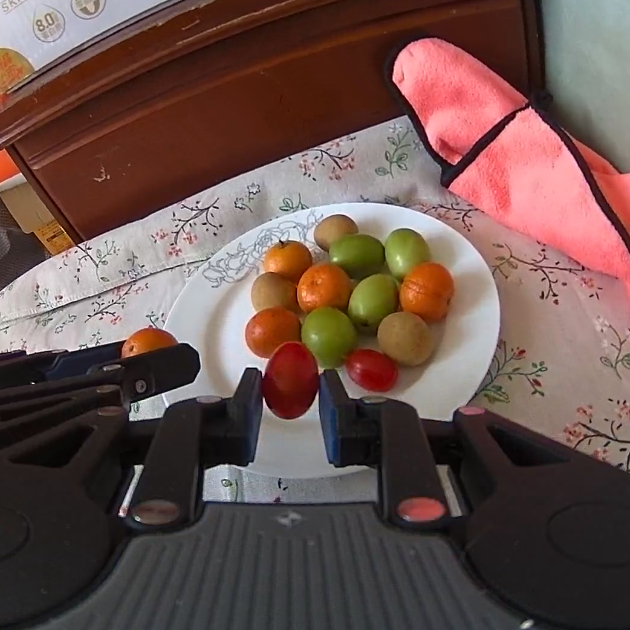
With pixel x increasing to the right, is the image centre's x minus the white plate at 211,313's x-coordinate positive or negative?
a. negative
b. positive
b. positive

After mirroring the image top-to-bottom, is the white plate at 211,313 on the left or right side?
a. right
b. left
b. left

Say the floral cloth at 574,373 is blown rightward. Does it drift toward the edge or the middle of the image?
a. the edge
b. the middle
a. the edge

